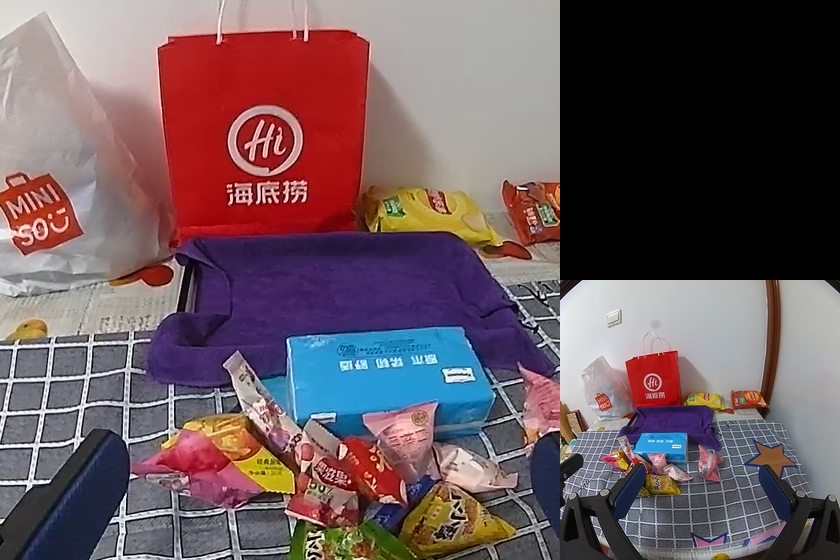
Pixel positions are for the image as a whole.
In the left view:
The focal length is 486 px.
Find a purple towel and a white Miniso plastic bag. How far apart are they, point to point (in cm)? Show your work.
Purple towel: at (332, 285), depth ≈ 55.2 cm
White Miniso plastic bag: at (36, 175), depth ≈ 43.6 cm
Difference in the image plane ≈ 33.4 cm
Depth difference = 55.2 − 43.6 = 11.6 cm
Straight-line distance = √(difference in the image plane² + depth difference²) = √(33.4² + 11.6²) = 35.4 cm
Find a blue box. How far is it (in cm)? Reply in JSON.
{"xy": [387, 380], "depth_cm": 36.0}
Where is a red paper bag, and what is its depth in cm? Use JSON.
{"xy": [265, 135], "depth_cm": 51.9}
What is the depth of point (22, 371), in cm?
40.4
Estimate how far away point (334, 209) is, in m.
0.584
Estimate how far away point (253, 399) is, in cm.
32.4
